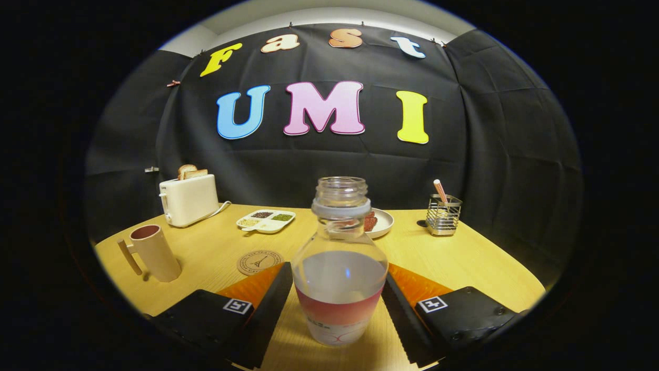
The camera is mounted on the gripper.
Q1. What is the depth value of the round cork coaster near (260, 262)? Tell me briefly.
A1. About 26.7 cm.

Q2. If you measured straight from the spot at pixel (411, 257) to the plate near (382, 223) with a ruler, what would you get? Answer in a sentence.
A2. My estimate is 17.1 cm.

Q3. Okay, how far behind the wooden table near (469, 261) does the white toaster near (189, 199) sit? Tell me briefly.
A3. 18.2 cm more distance.

